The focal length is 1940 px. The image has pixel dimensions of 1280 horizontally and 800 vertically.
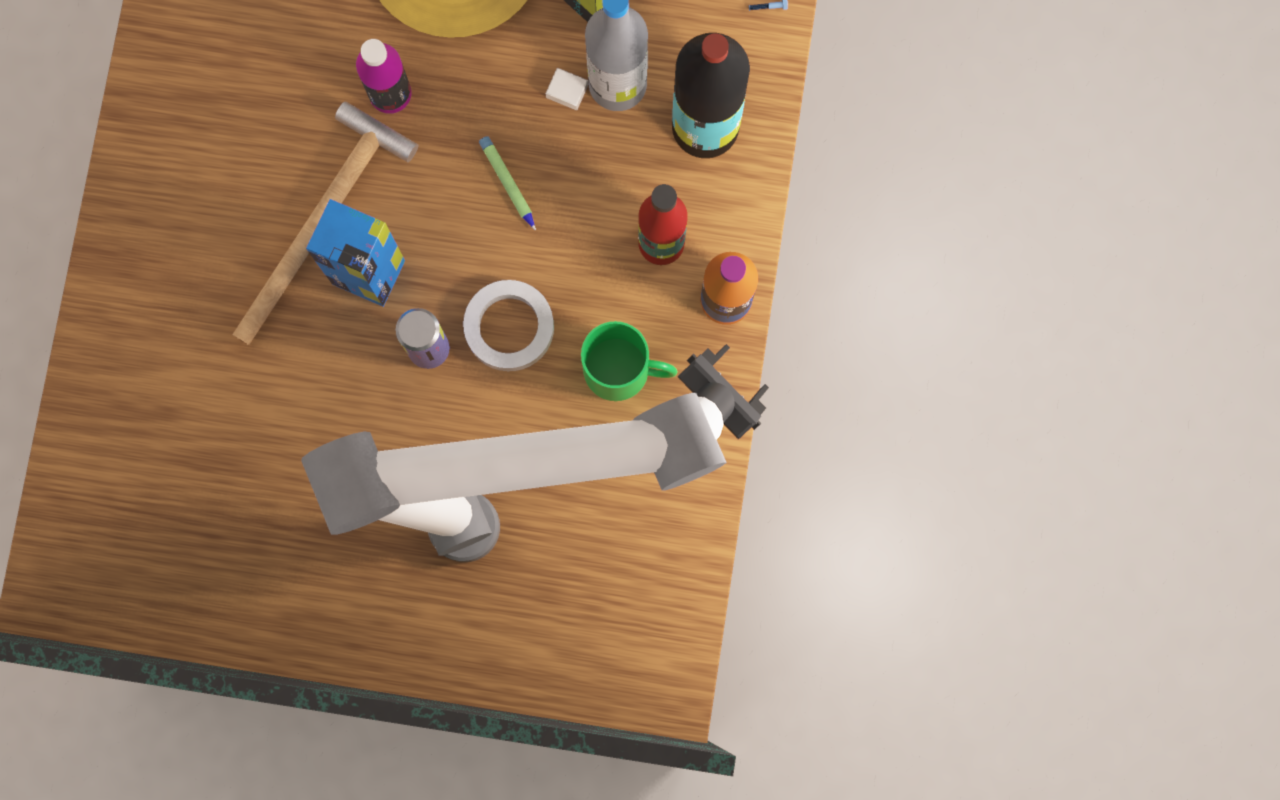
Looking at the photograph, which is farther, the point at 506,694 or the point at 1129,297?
the point at 1129,297

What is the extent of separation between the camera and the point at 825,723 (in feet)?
10.101

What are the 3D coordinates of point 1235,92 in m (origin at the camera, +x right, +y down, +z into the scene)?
(0.995, -0.514, 3.239)

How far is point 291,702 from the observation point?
1.910m

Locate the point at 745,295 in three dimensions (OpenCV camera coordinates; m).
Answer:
(0.128, -0.127, 2.347)

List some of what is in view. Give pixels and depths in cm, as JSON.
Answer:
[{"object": "bottle", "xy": [617, 55], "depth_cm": 232.3}]

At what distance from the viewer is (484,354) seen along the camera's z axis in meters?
2.447

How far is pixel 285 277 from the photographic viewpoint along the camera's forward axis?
2463mm

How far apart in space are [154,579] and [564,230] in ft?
2.230

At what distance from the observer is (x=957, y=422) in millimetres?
3153

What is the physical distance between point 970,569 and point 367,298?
1.164 meters

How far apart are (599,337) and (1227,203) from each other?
1.311 metres

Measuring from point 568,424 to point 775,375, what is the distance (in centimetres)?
77.5

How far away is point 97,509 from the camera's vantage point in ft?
8.006

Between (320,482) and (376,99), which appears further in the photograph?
(376,99)

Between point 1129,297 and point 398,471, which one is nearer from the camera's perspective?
point 398,471

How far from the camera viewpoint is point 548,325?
245.3 cm

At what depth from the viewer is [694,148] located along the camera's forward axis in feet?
8.126
